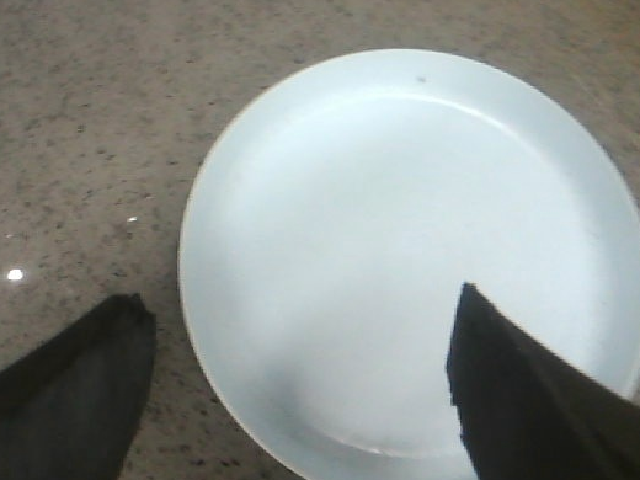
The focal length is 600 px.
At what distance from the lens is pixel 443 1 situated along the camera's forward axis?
0.972 ft

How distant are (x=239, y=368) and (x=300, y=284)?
0.133ft

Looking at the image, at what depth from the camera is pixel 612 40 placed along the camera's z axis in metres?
0.303

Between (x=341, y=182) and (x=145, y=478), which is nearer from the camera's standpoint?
(x=145, y=478)

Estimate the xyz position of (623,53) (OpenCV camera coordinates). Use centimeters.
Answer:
(15.1, -9.3, 30.1)

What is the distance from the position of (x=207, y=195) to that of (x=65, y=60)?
0.096 metres

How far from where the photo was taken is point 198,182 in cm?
22.7

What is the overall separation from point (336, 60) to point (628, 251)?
0.143m

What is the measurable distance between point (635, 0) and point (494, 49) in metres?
0.088

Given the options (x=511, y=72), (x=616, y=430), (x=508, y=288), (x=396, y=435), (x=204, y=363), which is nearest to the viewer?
(x=616, y=430)

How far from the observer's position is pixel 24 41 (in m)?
0.259

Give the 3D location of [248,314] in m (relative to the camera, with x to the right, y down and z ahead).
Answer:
(-0.027, 0.028, 0.230)

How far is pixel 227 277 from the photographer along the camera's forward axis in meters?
0.232

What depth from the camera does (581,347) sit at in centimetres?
24.6

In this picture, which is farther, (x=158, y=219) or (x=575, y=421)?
(x=158, y=219)

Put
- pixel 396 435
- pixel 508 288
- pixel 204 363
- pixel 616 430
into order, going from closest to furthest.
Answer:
pixel 616 430, pixel 204 363, pixel 396 435, pixel 508 288

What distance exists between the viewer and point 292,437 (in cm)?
21.5

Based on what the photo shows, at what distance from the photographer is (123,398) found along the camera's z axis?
0.103 m

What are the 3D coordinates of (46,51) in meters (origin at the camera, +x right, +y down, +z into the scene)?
(-0.120, -0.083, 0.259)

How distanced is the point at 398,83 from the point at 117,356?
20.0 cm

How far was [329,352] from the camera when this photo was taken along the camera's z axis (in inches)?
9.19

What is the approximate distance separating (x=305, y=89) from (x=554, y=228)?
0.122 meters
